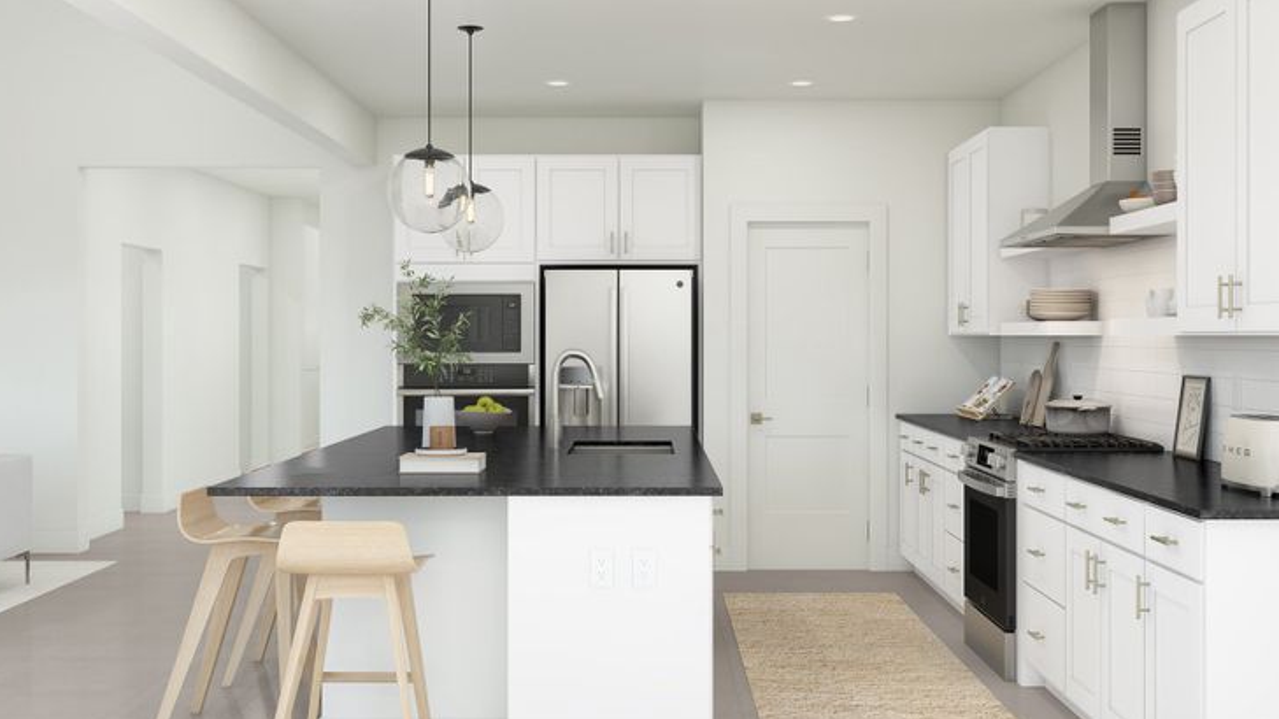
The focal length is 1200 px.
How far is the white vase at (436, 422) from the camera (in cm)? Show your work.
Endpoints: (438, 395), (439, 451)
Physical size ≈ 19.6 cm
Size in the image = sqrt((439 - 438)^2 + (451 - 395)^2) = 56 px
Distance from the camera = focal length * physical size / size in the image = 1200 * 19.6 / 56 = 420.0 cm
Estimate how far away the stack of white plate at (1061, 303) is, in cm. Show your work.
Endpoints: (1024, 304), (1097, 304)
Physical size ≈ 33.5 cm
Size in the image = 1097 - 1024 = 73 px
Distance from the camera = focal length * physical size / size in the image = 1200 * 33.5 / 73 = 550.7 cm
